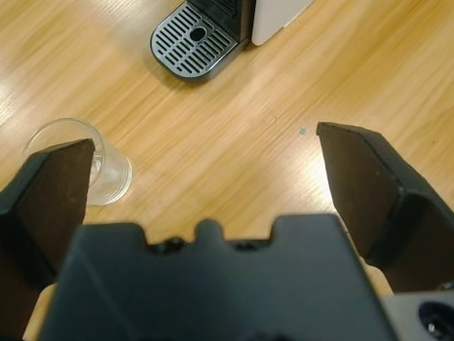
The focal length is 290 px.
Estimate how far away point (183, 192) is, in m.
0.312
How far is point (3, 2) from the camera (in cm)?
38.8
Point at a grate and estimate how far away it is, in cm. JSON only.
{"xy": [191, 44], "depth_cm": 32.3}
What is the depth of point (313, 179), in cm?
30.5
